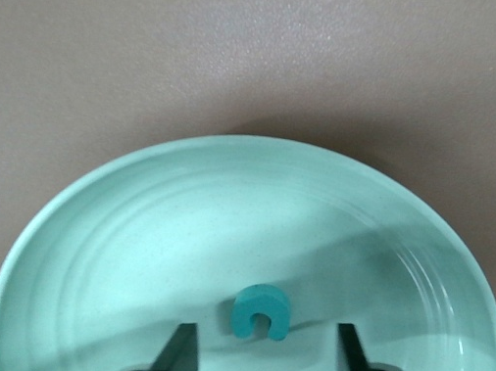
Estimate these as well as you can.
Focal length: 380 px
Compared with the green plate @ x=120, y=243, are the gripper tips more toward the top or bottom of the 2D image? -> The gripper tips are closer to the bottom edge than the green plate @ x=120, y=243.
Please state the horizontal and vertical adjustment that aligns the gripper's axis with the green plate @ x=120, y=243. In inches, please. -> To face the green plate head-on, the hand should translate 2.1 in to the left and 1.8 in up.
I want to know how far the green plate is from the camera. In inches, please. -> From the look of it, the green plate is 5.7 in from the camera.
